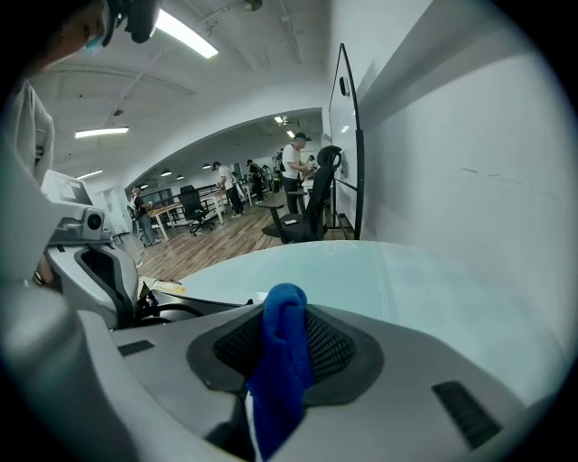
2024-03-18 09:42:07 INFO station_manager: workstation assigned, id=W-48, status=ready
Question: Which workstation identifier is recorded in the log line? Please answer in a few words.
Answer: Workstation W-48

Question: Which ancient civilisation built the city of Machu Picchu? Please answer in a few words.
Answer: The Inca civilisation

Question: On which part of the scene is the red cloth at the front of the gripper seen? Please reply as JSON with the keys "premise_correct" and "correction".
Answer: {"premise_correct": false, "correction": "The cloth at the front of the gripper is blue, not red."}

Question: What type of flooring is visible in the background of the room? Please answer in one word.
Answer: Wood

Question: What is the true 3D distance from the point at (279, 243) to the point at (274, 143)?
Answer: Just about 3.84m.

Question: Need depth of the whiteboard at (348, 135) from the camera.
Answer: Maybe 0.72m.

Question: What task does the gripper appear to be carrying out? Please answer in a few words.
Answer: Handling a piece of cloth

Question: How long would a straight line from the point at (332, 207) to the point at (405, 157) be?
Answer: Looks like 1.38m.

